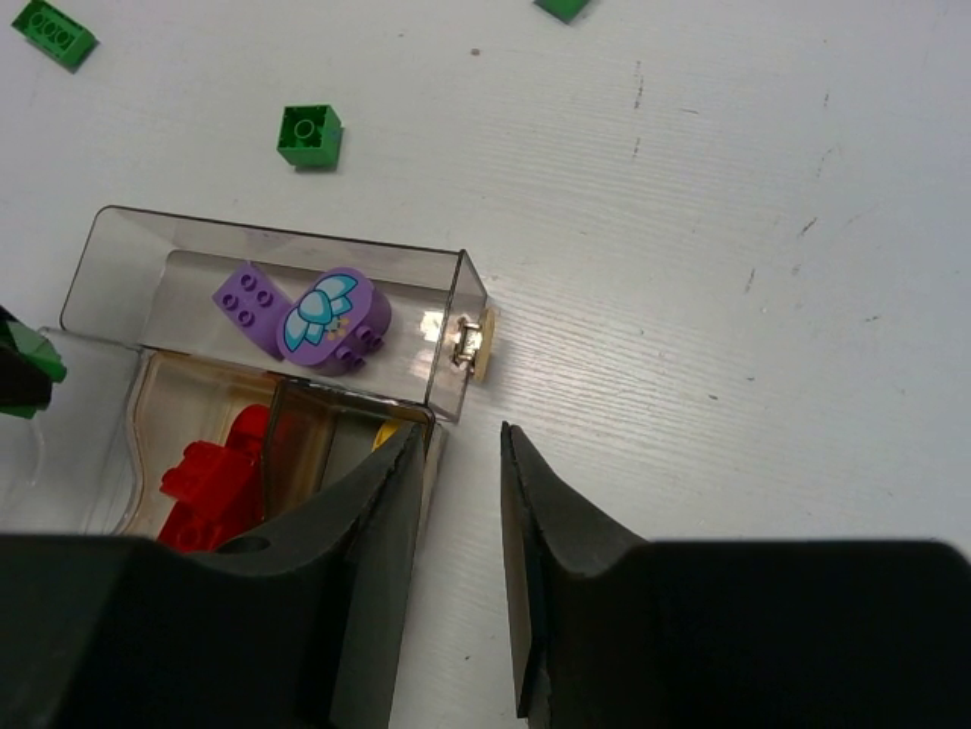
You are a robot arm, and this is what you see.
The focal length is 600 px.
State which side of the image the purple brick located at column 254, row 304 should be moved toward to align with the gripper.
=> Right
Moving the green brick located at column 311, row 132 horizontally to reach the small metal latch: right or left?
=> Right
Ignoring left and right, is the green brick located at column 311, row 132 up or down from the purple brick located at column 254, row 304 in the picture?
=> Up
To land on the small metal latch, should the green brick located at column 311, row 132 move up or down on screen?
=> Down
